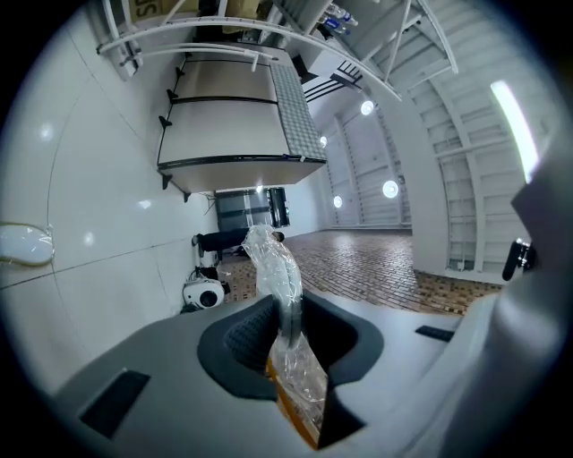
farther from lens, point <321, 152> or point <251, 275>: point <251, 275>
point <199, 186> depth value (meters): 1.52
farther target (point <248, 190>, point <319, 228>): point <319, 228>
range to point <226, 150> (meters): 1.09
